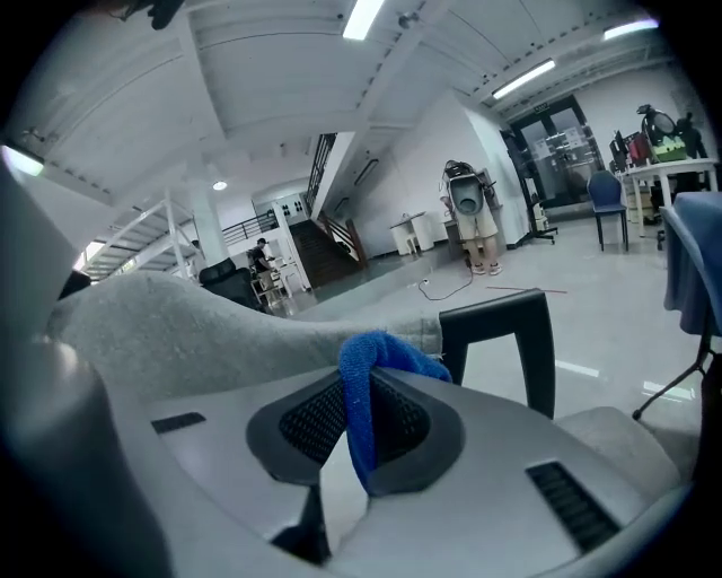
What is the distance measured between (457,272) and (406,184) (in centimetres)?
258.5

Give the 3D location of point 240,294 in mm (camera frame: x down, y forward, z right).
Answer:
(77, 1318, -1054)

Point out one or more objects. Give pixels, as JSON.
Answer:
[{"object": "cloth", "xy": [364, 425]}]

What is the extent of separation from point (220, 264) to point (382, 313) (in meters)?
1.749

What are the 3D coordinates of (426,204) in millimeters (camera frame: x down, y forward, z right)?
(-1727, 3347, 1407)

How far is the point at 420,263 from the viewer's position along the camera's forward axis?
2667 millimetres

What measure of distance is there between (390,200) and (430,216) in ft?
4.485

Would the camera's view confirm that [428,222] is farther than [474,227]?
Yes

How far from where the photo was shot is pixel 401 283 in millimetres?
2557

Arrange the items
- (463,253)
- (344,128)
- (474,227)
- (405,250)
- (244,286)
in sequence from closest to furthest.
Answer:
(244,286) → (474,227) → (344,128) → (463,253) → (405,250)

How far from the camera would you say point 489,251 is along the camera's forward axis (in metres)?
1.629

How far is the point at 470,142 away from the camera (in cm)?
195.9

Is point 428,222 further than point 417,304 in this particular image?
Yes

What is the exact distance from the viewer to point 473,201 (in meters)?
1.425

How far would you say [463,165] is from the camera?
4.985 feet

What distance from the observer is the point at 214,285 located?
1284mm

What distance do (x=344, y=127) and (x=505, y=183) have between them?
2740mm

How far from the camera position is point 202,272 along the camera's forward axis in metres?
1.247
